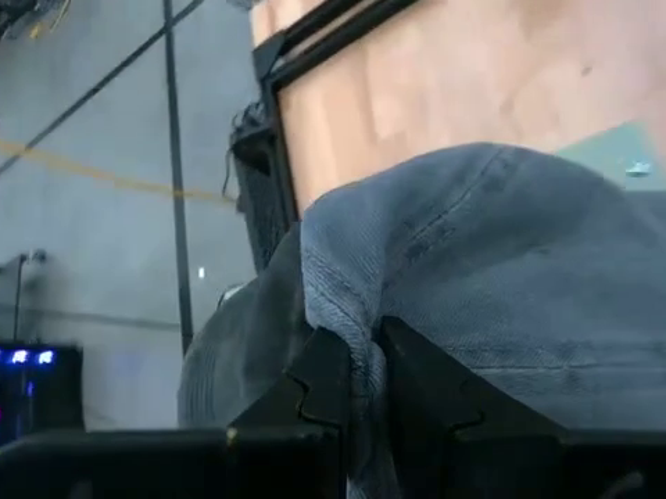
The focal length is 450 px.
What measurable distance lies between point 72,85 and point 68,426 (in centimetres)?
224.3

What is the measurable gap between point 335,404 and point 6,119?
4.46 m

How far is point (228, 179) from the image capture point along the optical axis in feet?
6.47

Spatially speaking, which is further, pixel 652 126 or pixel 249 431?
pixel 652 126

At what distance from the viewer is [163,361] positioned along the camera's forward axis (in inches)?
76.55

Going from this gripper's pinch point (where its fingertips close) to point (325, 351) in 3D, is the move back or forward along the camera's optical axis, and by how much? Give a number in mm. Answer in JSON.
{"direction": "back", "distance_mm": 26}

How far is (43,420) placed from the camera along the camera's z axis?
6.722 ft

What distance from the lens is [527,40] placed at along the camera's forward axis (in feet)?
1.48

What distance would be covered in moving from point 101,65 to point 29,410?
211.9 centimetres

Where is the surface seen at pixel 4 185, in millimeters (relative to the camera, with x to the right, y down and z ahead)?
(-2468, -485, 3270)

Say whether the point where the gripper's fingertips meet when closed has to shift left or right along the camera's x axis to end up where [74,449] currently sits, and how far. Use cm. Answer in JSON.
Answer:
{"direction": "left", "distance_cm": 2.7}

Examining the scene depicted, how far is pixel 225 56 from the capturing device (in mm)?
2163

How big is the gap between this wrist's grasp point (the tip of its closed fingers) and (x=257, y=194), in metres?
0.53

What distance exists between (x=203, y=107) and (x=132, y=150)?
56.8 cm

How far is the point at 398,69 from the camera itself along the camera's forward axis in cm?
52.7

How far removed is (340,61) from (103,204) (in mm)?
2337

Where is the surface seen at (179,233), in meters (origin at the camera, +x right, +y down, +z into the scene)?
(-0.717, -0.074, 2.075)

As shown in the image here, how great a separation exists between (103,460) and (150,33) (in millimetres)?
3054

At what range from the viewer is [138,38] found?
267.4cm

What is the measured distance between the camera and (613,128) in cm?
39.4

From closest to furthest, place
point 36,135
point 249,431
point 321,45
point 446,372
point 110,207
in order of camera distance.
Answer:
1. point 249,431
2. point 446,372
3. point 321,45
4. point 110,207
5. point 36,135

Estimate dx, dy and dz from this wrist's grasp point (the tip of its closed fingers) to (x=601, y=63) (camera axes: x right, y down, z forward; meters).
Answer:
(0.236, -0.189, 0.302)

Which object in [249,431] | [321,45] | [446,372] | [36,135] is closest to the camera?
[249,431]

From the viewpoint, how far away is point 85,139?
2775mm

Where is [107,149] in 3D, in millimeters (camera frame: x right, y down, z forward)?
(-1334, -594, 2605)

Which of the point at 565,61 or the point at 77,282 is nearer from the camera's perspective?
the point at 565,61
